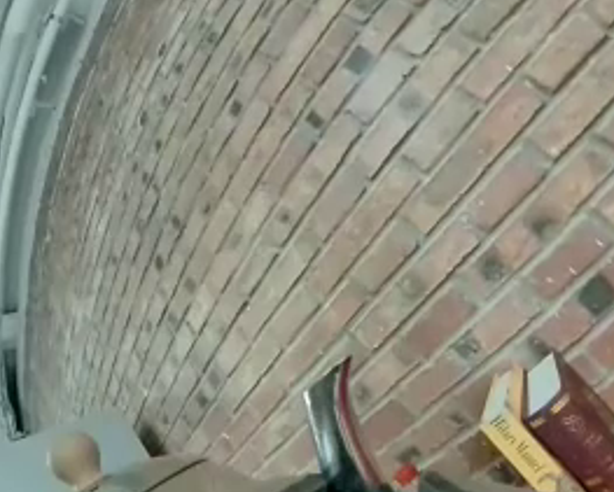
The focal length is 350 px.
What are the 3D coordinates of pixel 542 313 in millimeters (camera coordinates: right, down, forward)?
(285, 76, 364)

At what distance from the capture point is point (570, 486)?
205mm

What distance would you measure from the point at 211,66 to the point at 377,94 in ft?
1.290

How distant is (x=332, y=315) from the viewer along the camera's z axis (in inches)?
21.37

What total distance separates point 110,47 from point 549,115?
3.920ft

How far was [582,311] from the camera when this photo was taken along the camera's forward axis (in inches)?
13.19

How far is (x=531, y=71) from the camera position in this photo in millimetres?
374

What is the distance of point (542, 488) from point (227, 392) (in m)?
0.614

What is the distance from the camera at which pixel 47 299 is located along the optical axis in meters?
1.380

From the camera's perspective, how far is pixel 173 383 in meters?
0.812

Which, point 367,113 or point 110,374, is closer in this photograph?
point 367,113

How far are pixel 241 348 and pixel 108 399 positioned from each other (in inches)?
29.17

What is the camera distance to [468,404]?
16.31 inches

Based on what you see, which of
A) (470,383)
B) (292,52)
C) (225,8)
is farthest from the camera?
(225,8)

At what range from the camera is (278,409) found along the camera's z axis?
61.6cm

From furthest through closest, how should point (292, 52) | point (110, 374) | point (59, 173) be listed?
point (59, 173) → point (110, 374) → point (292, 52)

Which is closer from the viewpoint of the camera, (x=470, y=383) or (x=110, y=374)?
(x=470, y=383)

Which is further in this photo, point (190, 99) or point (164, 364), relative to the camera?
point (164, 364)

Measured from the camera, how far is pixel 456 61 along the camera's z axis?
430 mm

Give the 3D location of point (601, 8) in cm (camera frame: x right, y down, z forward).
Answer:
(34.4, -31.9, 31.6)

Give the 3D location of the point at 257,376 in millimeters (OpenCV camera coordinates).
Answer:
(-98, 243, 643)

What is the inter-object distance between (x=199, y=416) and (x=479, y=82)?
84.5 cm

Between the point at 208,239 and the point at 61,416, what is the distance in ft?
4.866
